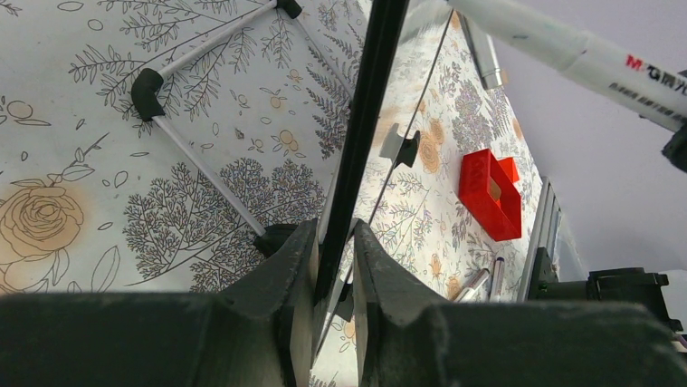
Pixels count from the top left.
* **the marker at column 644, row 87 lateral displacement:** 7 cm right
* **the marker at column 644, row 87 observed depth:** 8 cm
